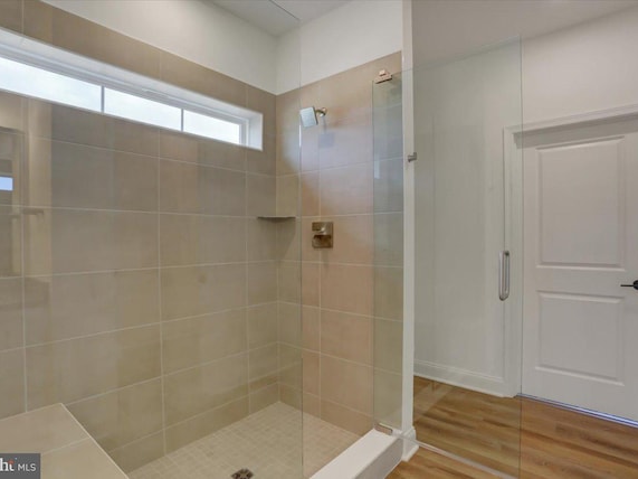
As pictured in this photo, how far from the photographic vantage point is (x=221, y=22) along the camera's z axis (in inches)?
79.8

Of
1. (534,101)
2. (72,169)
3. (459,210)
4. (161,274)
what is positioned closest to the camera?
(72,169)

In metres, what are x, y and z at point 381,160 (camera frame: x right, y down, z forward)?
(0.38, -0.48, 1.96)

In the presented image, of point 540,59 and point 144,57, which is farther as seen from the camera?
point 540,59

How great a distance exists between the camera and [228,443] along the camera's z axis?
1894 mm

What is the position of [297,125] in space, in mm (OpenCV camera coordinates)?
(-146, -781, 2235)

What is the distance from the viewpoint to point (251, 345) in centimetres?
220

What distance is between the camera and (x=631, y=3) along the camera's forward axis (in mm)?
2138

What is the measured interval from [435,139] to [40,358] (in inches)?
92.6

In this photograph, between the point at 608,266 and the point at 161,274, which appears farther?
the point at 608,266

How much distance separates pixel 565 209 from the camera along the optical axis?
244 cm

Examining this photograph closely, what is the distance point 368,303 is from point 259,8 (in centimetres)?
198

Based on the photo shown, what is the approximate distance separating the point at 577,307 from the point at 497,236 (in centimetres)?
105

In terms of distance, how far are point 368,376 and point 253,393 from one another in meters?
0.79

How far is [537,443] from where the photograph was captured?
1.96 meters

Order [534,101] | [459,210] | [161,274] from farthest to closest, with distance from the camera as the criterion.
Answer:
[534,101], [459,210], [161,274]

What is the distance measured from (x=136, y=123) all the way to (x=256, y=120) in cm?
78

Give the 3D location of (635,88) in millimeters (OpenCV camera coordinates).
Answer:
(2115, -1005, 2159)

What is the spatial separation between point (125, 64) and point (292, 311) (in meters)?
1.73

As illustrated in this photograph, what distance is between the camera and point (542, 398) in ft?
8.25

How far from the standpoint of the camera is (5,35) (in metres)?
1.37

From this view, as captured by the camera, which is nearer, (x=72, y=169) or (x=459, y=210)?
(x=72, y=169)

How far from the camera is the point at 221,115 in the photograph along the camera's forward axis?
6.85ft
